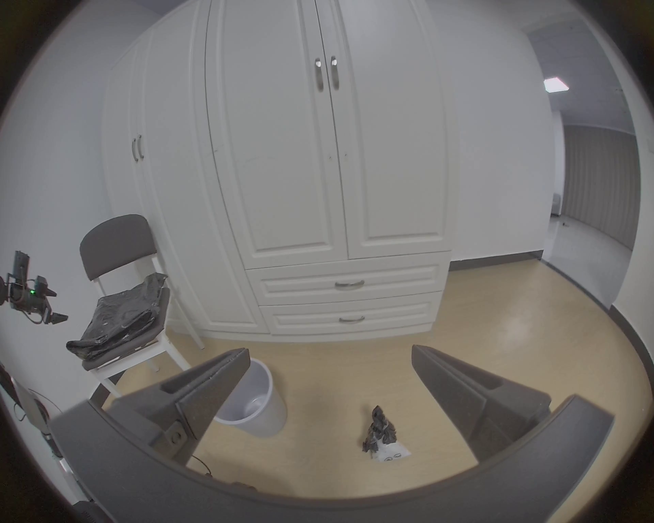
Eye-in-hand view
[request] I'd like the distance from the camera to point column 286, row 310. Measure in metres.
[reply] 0.734
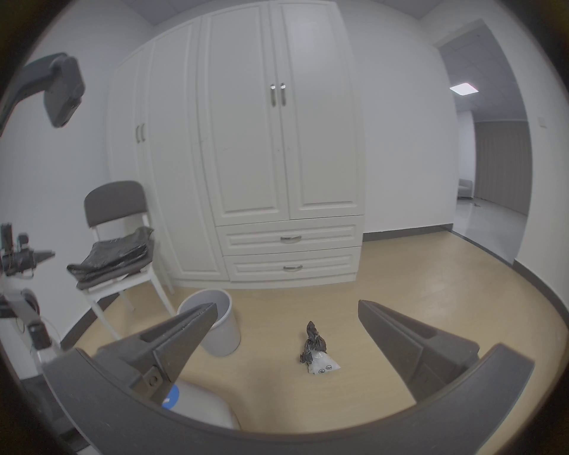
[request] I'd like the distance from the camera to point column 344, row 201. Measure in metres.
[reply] 0.732
